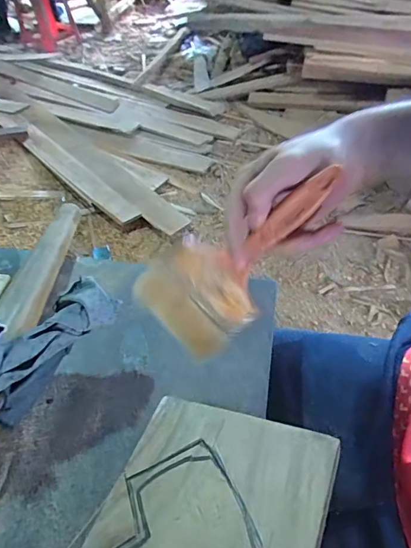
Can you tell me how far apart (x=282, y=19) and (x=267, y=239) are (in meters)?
2.012

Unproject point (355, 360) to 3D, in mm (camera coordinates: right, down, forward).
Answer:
(156, 90, 452)

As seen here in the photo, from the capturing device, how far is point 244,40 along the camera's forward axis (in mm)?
2336

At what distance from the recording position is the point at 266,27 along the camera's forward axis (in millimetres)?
2096

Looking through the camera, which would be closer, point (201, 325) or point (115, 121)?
point (201, 325)

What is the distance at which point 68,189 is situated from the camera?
1.882 meters

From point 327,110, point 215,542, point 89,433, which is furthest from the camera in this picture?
point 327,110

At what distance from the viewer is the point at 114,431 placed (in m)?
0.367

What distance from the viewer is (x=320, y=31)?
1.875 m

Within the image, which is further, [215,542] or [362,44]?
[362,44]

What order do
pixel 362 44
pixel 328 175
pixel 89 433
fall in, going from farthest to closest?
pixel 362 44
pixel 89 433
pixel 328 175

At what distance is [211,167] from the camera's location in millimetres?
2060

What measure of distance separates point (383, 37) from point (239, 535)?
6.947 feet

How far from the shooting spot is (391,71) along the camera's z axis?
1.908m

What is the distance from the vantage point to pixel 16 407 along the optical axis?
36.6 centimetres

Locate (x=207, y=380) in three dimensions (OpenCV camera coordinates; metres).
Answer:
(0.002, 0.100, 0.404)

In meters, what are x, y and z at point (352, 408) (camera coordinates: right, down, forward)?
(0.137, 0.125, 0.404)

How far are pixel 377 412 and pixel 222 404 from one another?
0.462 ft

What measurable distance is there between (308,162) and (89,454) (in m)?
0.290

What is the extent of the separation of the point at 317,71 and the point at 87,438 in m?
2.060

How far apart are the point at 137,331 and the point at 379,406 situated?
9.50 inches

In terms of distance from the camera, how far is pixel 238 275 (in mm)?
347

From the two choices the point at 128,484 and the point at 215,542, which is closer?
the point at 215,542
